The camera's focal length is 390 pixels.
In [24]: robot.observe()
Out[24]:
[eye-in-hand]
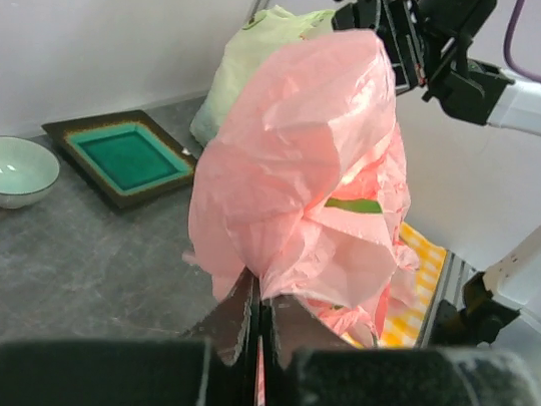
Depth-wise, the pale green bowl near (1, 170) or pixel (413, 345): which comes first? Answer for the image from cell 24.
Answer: pale green bowl near (1, 170)
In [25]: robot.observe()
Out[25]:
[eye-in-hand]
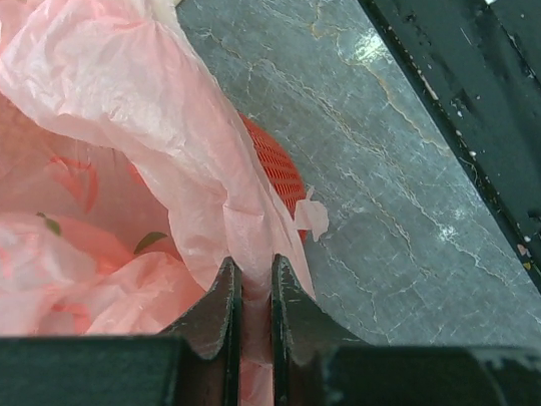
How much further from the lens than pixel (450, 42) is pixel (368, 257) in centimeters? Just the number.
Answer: 4.9
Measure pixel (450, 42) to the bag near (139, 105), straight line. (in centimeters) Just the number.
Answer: 25.3
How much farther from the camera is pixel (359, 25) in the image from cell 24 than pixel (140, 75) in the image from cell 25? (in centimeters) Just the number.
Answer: 25.7
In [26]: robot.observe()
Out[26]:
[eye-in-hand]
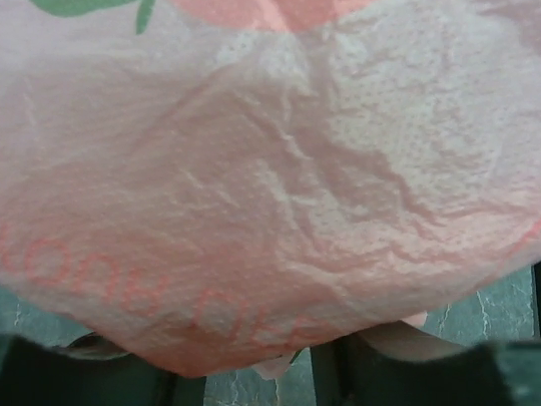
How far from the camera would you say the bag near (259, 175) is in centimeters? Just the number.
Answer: 6.3
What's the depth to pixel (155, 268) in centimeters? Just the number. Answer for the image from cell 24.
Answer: 55.4
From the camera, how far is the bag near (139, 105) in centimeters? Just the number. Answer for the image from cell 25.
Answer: 13.1
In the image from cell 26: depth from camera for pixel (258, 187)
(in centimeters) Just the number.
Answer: 6.3
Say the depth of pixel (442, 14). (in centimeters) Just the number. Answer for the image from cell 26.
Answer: 6.2
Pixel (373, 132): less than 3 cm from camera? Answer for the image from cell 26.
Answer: No
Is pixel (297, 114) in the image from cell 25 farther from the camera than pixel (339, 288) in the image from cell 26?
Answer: Yes
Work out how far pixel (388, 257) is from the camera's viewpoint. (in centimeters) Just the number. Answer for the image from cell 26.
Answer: 6.5
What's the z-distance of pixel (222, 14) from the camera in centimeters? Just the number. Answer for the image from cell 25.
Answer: 35.1
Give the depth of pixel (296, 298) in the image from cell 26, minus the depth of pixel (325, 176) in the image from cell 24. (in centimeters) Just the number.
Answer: -6.0
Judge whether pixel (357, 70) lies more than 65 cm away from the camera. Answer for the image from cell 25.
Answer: No
